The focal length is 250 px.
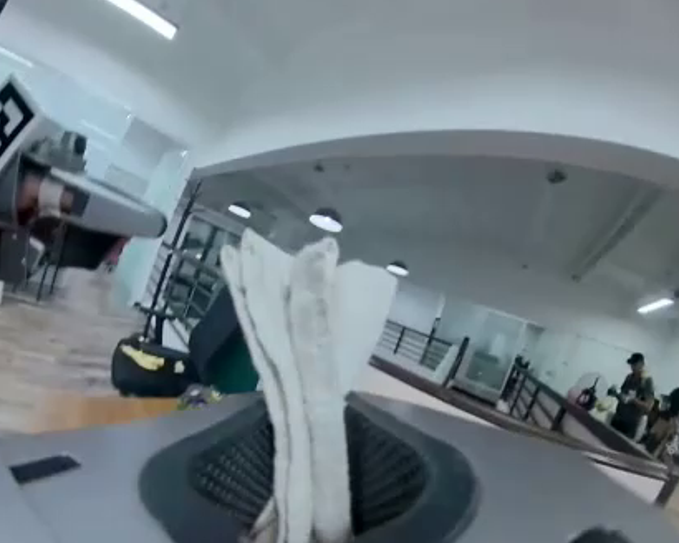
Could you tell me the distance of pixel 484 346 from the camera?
615.4 centimetres

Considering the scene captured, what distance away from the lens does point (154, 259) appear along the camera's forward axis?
295.3 cm

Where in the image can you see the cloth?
(302, 386)

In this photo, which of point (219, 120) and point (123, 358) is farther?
point (219, 120)

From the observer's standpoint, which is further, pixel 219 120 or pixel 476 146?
pixel 219 120

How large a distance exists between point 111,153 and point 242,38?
217.5 centimetres

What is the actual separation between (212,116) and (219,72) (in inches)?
25.91

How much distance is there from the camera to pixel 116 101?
2.01 m

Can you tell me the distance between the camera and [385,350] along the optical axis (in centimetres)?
714.6

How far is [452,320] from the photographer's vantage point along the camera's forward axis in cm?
666.1

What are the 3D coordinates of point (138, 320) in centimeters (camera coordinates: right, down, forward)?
(-248.7, 62.8, 253.1)

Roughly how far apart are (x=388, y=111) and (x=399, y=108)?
3.03 inches

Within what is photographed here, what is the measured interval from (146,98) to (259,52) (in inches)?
61.51

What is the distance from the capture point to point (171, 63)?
224.4 cm

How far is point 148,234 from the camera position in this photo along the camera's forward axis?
181 millimetres

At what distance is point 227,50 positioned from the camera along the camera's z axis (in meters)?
2.41

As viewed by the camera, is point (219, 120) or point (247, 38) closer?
point (247, 38)

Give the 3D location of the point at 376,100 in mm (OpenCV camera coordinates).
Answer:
(263, -1131, 1457)
